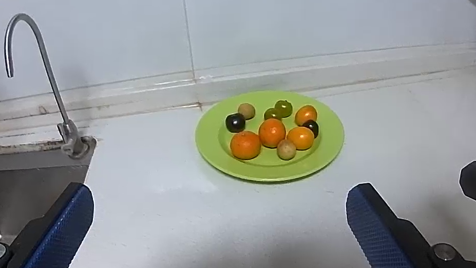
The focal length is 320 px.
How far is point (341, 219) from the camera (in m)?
0.322
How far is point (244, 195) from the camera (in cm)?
37.6
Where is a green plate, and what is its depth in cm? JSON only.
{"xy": [213, 138], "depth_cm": 45.9}
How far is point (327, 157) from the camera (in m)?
0.393
